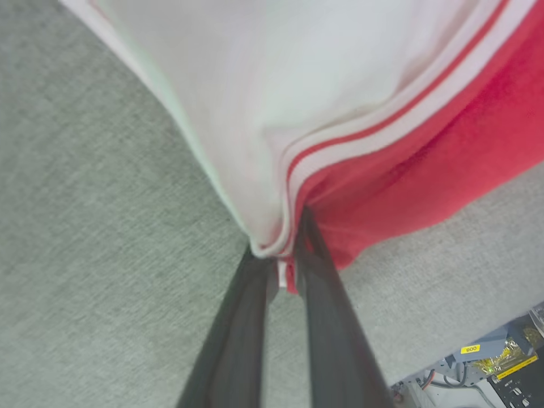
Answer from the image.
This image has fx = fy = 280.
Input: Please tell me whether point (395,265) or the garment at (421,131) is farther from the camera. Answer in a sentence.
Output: Of point (395,265) and the garment at (421,131), the one sitting further away is point (395,265).
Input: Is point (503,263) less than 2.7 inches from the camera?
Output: No.
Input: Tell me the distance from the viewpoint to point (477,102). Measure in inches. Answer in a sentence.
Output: Relative to the camera, point (477,102) sits at a depth of 2.8 inches.
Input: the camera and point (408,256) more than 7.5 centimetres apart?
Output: Yes.
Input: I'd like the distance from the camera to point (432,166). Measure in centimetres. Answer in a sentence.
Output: Relative to the camera, point (432,166) sits at a depth of 8.1 centimetres.
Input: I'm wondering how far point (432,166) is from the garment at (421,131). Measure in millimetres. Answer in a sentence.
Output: The real-world distance between the garment at (421,131) and point (432,166) is approximately 13 millimetres.
